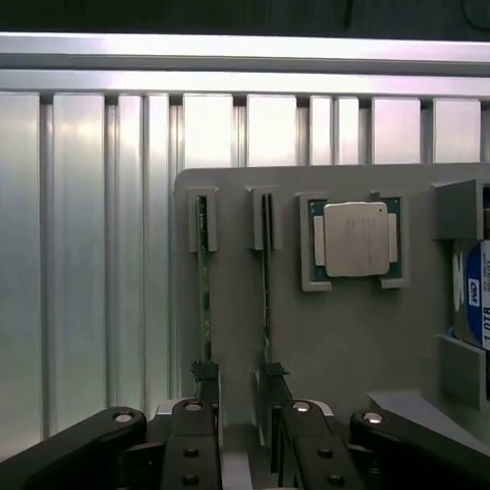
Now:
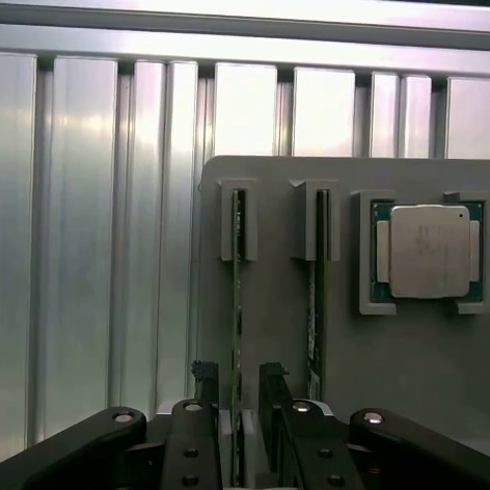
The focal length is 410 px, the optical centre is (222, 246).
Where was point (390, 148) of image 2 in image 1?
[327, 157]
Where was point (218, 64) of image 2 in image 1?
[185, 95]
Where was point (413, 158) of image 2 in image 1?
[344, 164]
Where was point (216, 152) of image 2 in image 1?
[186, 165]
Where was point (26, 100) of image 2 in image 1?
[32, 129]
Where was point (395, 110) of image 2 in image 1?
[330, 126]
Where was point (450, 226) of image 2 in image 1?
[371, 219]
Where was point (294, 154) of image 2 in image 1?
[248, 165]
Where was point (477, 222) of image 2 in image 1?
[394, 215]
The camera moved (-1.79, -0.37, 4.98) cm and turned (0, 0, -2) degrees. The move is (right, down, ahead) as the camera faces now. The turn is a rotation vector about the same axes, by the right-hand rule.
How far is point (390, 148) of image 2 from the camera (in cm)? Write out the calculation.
In image 1: (327, 157)
Lens distortion: small
With the camera's turn undone = (327, 157) rotated by (0, 0, 2) degrees = (330, 161)
Parallax in x = 330 - 390 = -60 px
Pixels from centre = 330 - 222 = 108 px
Depth = (focal length · move right - pixels from centre · move ahead) / parallax = (410 · (-1.79) - 108 · 4.98) / (-60) = (-733.9 - 537.84) / (-60) = -1271.74 / (-60) = 21.2 cm
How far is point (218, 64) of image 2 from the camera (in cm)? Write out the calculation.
In image 1: (185, 95)
Lens distortion: small
With the camera's turn undone = (185, 95) rotated by (0, 0, 2) degrees = (190, 94)
Parallax in y = 94 - 64 = 30 px
Pixels from centre = 94 - 246 = -152 px
Depth = (focal length · move down - pixels from centre · move ahead) / parallax = (410 · (-0.37) - (-152) · 4.98) / 30 = (-151.7 - (-756.96)) / 30 = 605.26 / 30 = 20.2 cm
